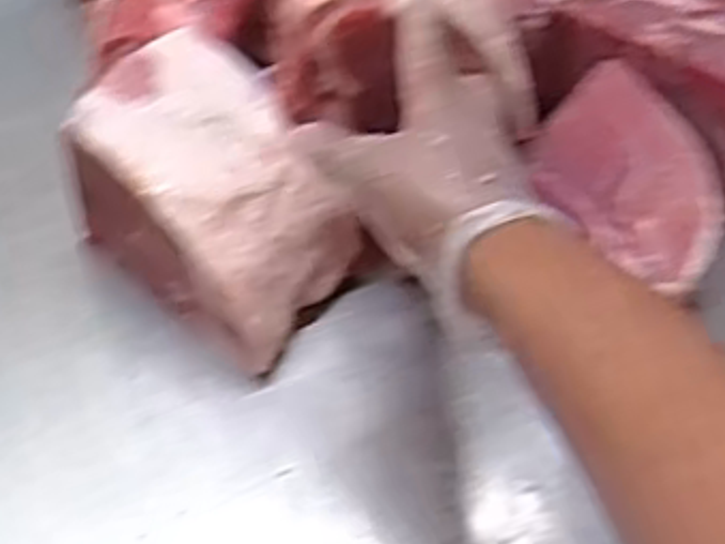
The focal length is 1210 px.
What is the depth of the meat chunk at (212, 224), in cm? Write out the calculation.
Edge pixels: (88, 87), (335, 289)
Actual size ≈ 18.2 cm
Size in the image = √((335 - 88)² + (289 - 87)²) = 319 px
Depth = focal length × actual size / size in the image = 1210 × 18.2 / 319 = 69.0 cm
